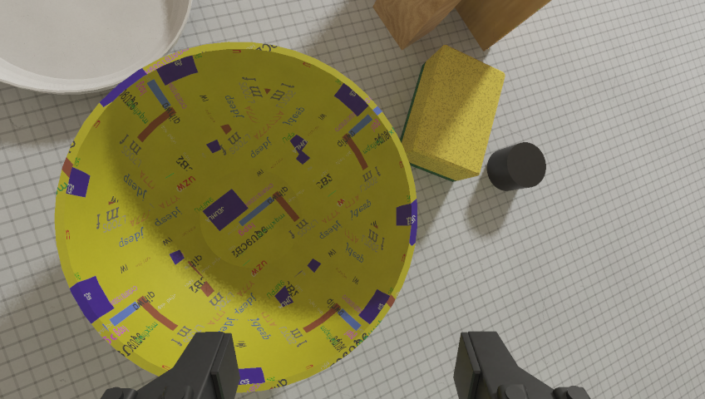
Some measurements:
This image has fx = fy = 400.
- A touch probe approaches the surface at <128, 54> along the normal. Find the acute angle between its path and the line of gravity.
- 0 degrees
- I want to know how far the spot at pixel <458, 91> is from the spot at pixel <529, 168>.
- 8.8 centimeters
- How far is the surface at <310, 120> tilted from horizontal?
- 60 degrees
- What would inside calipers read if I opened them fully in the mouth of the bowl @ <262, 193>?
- 16.9 centimeters
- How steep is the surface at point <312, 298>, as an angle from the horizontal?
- 54 degrees
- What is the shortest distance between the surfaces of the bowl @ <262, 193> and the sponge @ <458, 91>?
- 4.3 centimeters
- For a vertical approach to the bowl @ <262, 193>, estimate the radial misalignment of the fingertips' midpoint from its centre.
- 5.4 centimeters
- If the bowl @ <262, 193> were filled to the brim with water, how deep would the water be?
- 8.8 centimeters
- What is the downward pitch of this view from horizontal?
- 74 degrees
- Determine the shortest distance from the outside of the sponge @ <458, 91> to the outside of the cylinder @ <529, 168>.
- 2.5 centimeters
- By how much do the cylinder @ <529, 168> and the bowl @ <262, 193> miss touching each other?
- 12.1 centimeters
